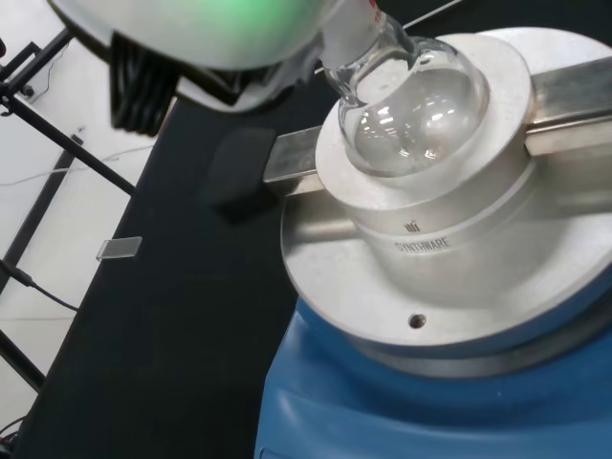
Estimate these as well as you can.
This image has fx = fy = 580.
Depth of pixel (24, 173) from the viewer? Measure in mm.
I'd say 2366 millimeters.
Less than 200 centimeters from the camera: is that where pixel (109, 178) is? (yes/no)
Yes.
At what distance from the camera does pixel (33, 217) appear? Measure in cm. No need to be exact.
Pixel (33, 217) sits about 234 centimeters away.
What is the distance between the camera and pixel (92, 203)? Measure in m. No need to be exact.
Estimated at 2.23 meters.
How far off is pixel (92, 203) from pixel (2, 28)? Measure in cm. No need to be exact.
Just about 68 centimeters.
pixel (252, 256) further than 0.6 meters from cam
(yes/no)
No.
